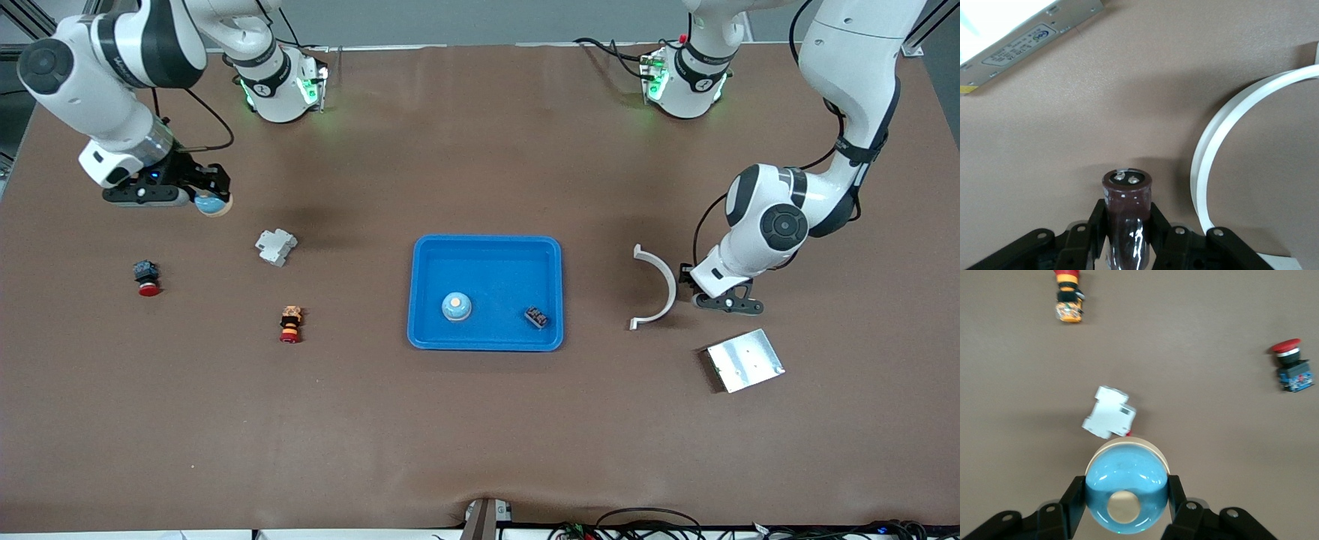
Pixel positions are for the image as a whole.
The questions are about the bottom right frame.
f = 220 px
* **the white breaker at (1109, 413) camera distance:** 34 cm
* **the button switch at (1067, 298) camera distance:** 32 cm
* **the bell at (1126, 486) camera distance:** 13 cm
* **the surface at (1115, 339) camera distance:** 36 cm
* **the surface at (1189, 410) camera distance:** 37 cm
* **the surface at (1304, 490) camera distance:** 39 cm
